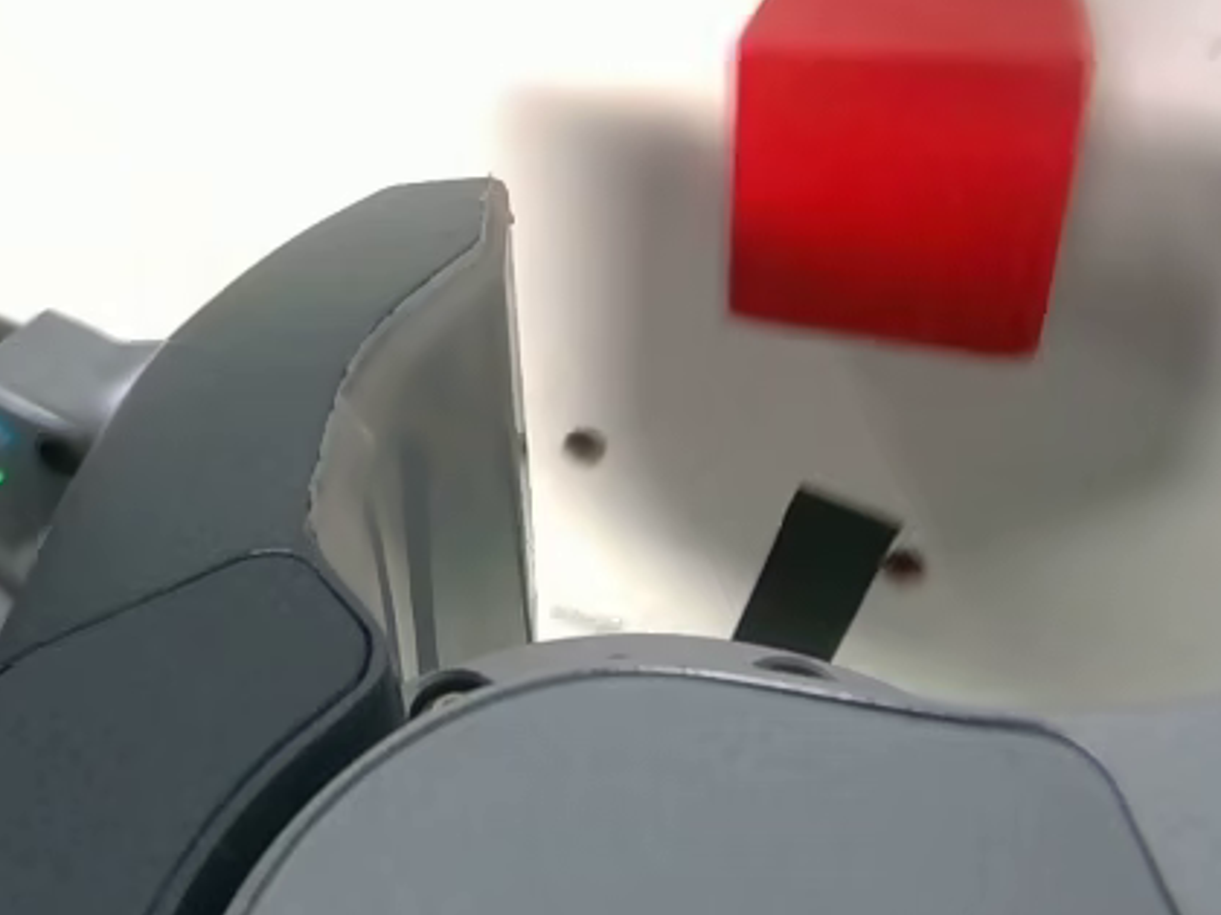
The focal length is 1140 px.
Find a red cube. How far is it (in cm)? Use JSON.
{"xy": [908, 155], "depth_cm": 13.5}
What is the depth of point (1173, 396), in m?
0.18
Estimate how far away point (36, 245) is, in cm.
25.8
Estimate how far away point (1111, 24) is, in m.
0.16
